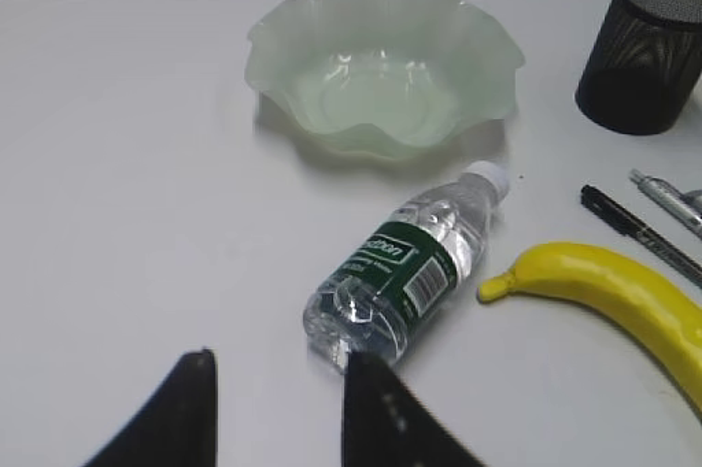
Q: Does the banana seen at [606, 292] lie left or right of the jaws?
A: Right, I think.
Q: Is the banana seen at [606, 292] still farther away than 100 millimetres along the line the tool tip is pointing? Reply YES or NO.
A: YES
